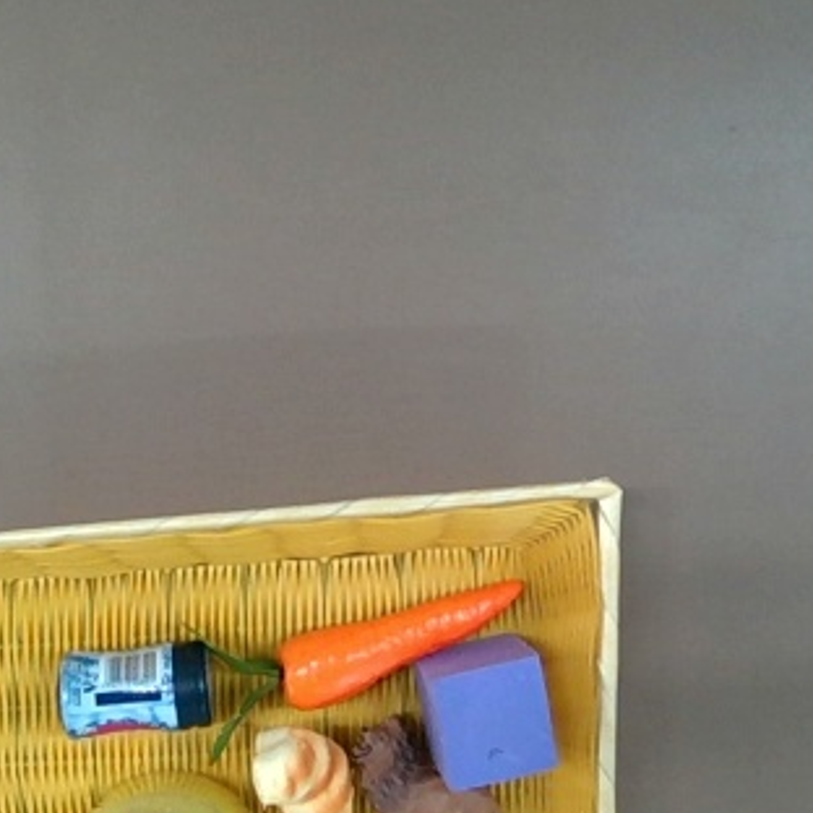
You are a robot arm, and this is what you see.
Before I do anything, I need to know how wide the small bottle at (149, 686) is. No need to be exact. Reply in plain English.
It's about 4 cm across.
Compute the depth of the small bottle at (149, 686) in camera coordinates. No need to be exact. Reply in plain English.
It's 53 cm away.
how long the small bottle at (149, 686) in real life
No need to be exact. Reply in plain English.
It comes to about 8 cm.
